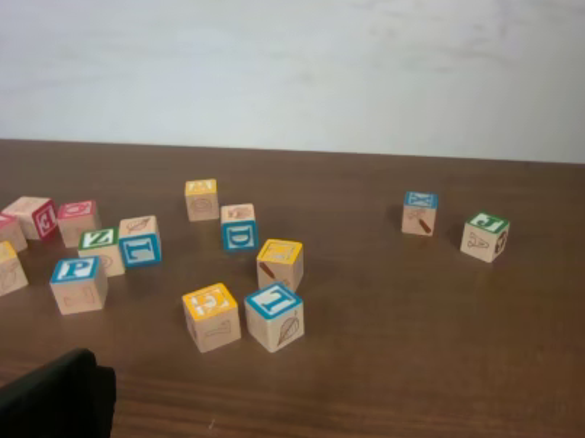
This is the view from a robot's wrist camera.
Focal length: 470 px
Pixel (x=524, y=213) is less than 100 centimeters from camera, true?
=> yep
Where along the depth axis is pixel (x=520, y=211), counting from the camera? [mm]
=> That's 487 millimeters.
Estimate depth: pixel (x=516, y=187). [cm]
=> Its depth is about 53.3 centimeters.
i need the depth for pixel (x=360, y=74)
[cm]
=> About 57.6 centimeters.
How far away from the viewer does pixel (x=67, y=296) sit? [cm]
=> The depth is 37.0 centimeters.
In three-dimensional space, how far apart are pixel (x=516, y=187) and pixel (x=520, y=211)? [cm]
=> 5.8 centimeters or so.
